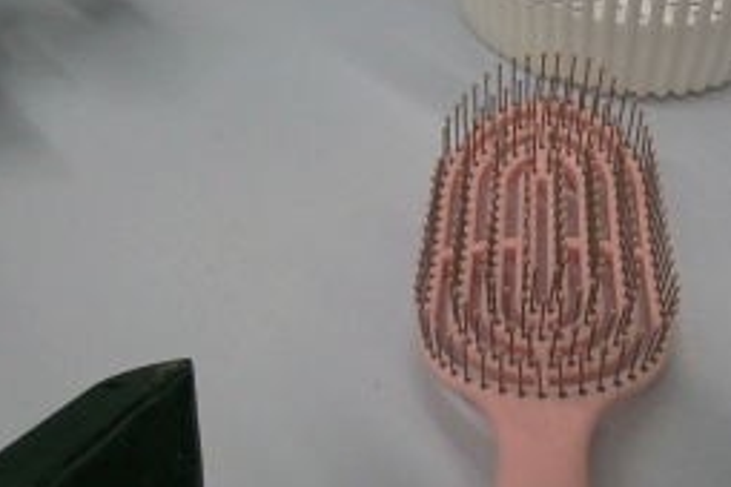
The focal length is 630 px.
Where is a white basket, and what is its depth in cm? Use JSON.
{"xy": [675, 38], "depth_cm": 21.3}
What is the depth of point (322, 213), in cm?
22.3
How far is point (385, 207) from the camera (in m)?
0.221
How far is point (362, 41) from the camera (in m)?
0.284
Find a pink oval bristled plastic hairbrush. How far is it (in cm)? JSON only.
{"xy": [548, 279], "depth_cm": 18.1}
